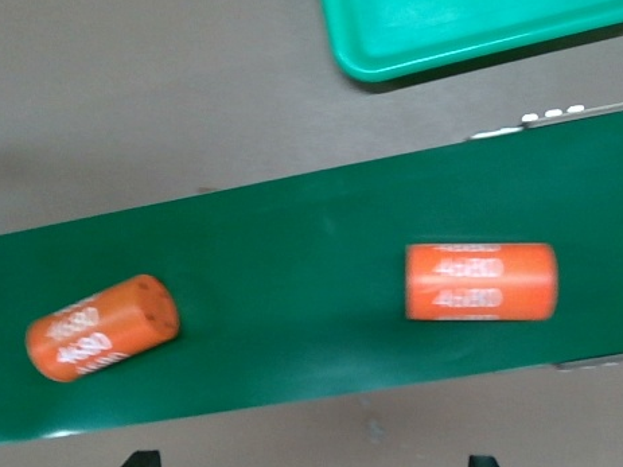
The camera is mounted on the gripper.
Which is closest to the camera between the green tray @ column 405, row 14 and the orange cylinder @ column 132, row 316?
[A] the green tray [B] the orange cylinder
B
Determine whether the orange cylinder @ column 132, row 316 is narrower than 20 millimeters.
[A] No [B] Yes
A
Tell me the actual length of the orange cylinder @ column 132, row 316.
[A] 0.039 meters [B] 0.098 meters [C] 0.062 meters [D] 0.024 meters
B
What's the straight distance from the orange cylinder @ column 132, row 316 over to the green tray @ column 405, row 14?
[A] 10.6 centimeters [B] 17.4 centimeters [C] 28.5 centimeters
C
